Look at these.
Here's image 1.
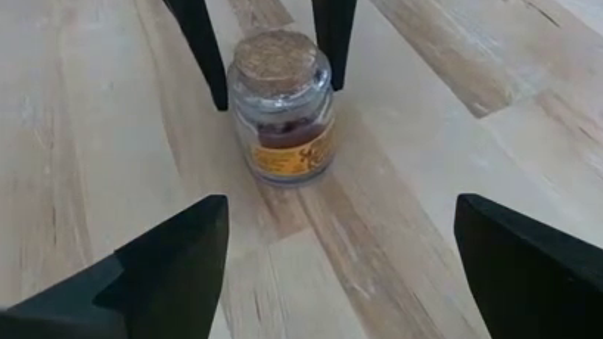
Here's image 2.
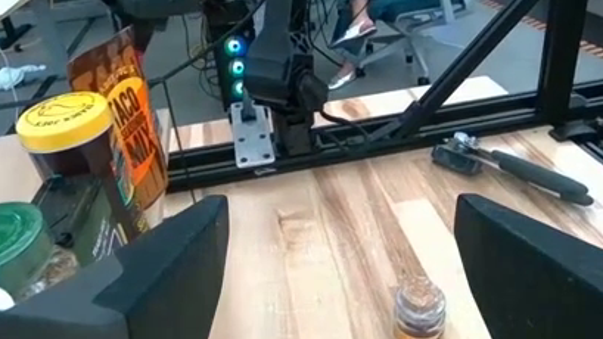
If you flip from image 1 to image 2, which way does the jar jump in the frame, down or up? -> down
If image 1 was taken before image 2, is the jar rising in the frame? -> no
